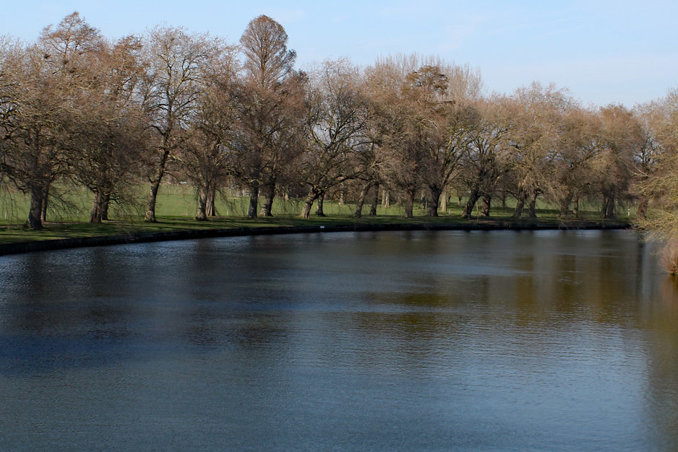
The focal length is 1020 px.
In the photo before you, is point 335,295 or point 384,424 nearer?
point 384,424

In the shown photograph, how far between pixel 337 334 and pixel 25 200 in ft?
188

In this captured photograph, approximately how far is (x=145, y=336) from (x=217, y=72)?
42.5m

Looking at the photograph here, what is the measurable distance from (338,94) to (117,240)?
27433 millimetres

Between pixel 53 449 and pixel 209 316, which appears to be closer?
pixel 53 449

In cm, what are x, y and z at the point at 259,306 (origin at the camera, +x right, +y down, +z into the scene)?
(-235, 238, 3029)

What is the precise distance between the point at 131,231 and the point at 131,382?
38.1 metres

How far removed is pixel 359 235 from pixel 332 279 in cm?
3080

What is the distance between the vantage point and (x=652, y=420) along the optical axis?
17156 mm

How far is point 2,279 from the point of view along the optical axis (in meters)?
35.9

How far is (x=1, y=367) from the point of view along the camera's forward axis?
20.0m

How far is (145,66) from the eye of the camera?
202ft

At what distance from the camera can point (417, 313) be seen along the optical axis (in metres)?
29.7

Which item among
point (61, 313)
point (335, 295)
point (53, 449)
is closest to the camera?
point (53, 449)

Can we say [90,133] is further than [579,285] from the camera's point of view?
Yes

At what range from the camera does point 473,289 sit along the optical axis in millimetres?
37103

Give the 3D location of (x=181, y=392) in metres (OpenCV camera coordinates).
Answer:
(-2.76, 2.93, 18.11)

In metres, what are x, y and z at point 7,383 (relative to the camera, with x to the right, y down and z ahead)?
(-5.91, 2.81, 18.54)

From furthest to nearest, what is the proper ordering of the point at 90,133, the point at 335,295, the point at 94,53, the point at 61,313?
the point at 94,53 > the point at 90,133 > the point at 335,295 > the point at 61,313

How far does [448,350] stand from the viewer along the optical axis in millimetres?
23430

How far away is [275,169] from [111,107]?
17980mm

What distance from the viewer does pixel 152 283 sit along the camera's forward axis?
35.9 metres

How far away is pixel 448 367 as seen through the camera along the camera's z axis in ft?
69.8
